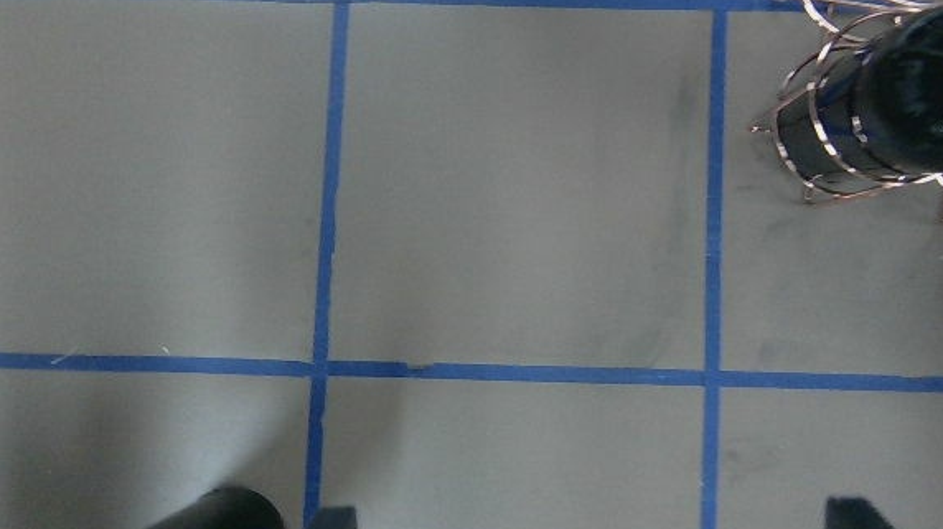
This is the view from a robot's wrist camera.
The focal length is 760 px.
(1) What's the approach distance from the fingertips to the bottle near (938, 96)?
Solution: 0.151m
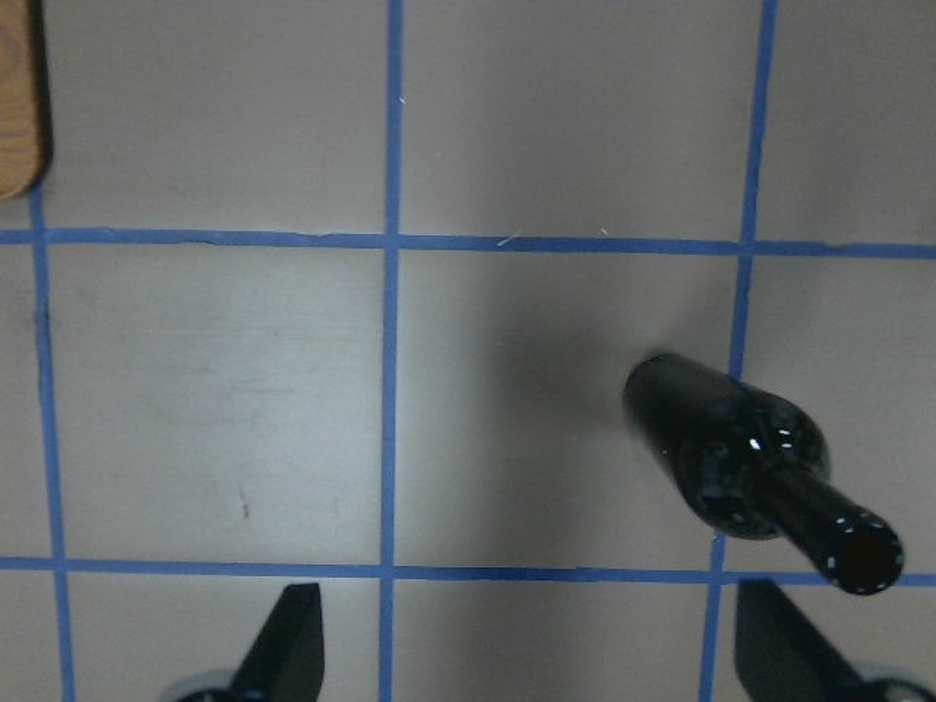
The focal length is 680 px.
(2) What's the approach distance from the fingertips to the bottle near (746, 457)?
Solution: 0.145m
